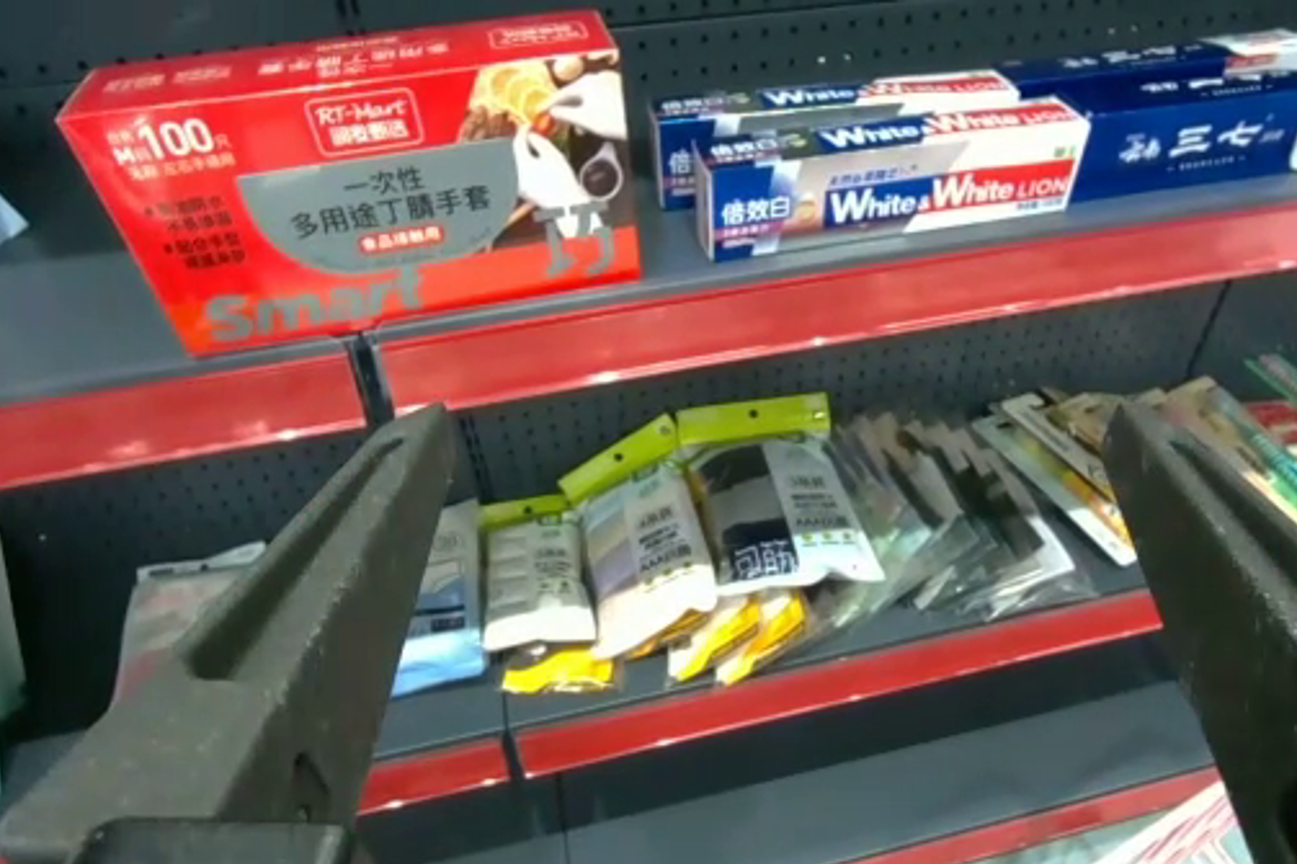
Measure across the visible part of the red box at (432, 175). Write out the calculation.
True size ≈ 22.7 cm
Edges: (113, 215), (627, 152)
Size in pixels = √((627 − 113)² + (215 − 152)²) = 518 px
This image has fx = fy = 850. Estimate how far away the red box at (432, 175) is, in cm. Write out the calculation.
Distance = focal length × true size ÷ size in pixels = 850 × 22.7 ÷ 518 = 37.2 cm
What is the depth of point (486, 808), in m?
0.977
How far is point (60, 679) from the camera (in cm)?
80.0
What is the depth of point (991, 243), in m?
0.475
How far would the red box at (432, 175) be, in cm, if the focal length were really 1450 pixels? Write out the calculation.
Distance = focal length × true size ÷ size in pixels = 1450 × 22.7 ÷ 518 = 63.5 cm
